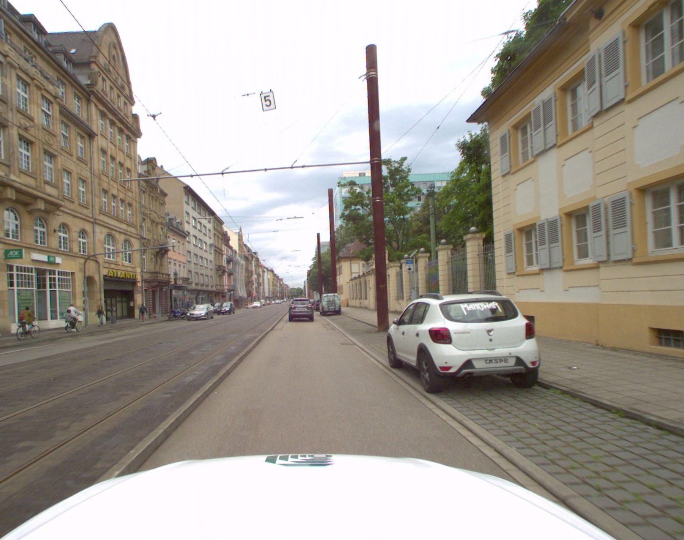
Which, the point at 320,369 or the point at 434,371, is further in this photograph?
the point at 320,369

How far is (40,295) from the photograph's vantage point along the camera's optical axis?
81.3ft

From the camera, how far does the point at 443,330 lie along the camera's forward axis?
6.54 metres

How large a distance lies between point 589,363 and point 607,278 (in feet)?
8.59

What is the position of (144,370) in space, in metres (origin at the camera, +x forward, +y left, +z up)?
(8.09, 4.21, -2.10)

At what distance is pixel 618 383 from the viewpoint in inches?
251

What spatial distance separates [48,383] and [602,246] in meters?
11.6

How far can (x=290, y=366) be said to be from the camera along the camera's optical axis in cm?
933

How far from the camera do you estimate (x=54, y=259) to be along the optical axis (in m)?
25.3

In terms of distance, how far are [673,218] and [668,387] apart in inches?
150

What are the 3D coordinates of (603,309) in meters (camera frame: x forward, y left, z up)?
(9.75, -5.63, -0.90)

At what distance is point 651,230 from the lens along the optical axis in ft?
29.2

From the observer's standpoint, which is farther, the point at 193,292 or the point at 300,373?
the point at 193,292

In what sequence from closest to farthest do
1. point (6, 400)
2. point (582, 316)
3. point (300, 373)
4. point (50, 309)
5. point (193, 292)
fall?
point (6, 400) → point (300, 373) → point (582, 316) → point (50, 309) → point (193, 292)

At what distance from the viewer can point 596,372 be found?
7206mm

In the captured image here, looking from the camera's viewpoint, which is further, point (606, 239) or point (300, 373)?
point (606, 239)

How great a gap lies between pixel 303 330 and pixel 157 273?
94.0 feet

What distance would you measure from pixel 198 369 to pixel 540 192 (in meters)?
10.4

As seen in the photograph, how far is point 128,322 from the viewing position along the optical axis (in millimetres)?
34489

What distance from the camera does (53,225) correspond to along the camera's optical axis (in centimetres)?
2596

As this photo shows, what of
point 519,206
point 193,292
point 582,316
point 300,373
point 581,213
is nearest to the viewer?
point 300,373

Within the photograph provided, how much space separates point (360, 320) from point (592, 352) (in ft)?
58.7

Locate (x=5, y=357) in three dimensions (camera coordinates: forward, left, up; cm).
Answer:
(1244, 1145, -291)
